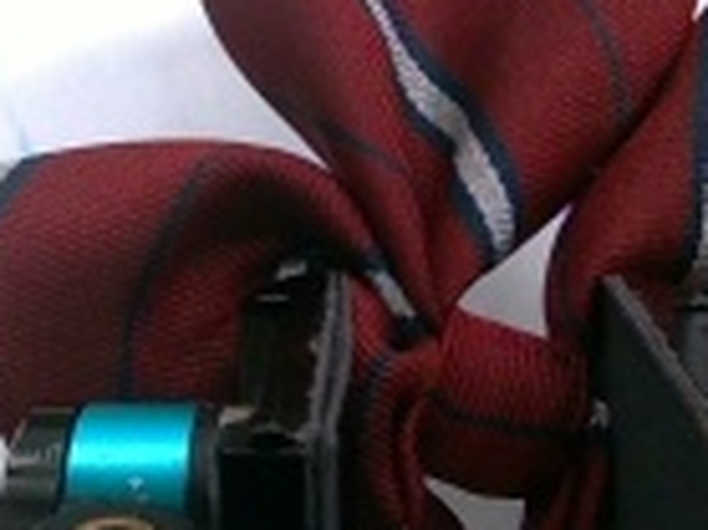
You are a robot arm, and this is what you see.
Tell me the distance between the spot at pixel (267, 58) and the spot at pixel (236, 186).
[A] 2.3 centimetres
[B] 4.2 centimetres
[C] 7.9 centimetres
A

Need the closer of the spot at pixel (191, 445) and the spot at pixel (267, 58) to the camera.
[A] the spot at pixel (267, 58)
[B] the spot at pixel (191, 445)
B

Need the farther of the spot at pixel (511, 303) and the spot at pixel (455, 313) from the camera.
[A] the spot at pixel (511, 303)
[B] the spot at pixel (455, 313)
A

If I drew a straight line from the spot at pixel (191, 445) to the spot at pixel (455, 313), how long would it be?
[A] 1.6 centimetres
[B] 3.5 centimetres
B

Roughly how far is the spot at pixel (690, 343) from the spot at pixel (511, 303) in the actual scene?
[A] 4.9 centimetres
[B] 2.8 centimetres
[C] 1.6 centimetres
[D] 8.6 centimetres
D

What's the distance from my viewpoint to the spot at pixel (236, 186)?
[A] 17.6 centimetres
[B] 9.9 centimetres
[C] 31.3 centimetres
B

Where along the depth axis is the spot at pixel (690, 343), counting from the camera?
[A] 9.0 centimetres
[B] 5.0 centimetres
[C] 16.1 centimetres
[D] 28.7 centimetres
A

Depth estimate for the spot at pixel (185, 338), please.
[A] 2.7 centimetres
[B] 4.2 centimetres
[C] 6.7 centimetres
[D] 10.4 centimetres
D

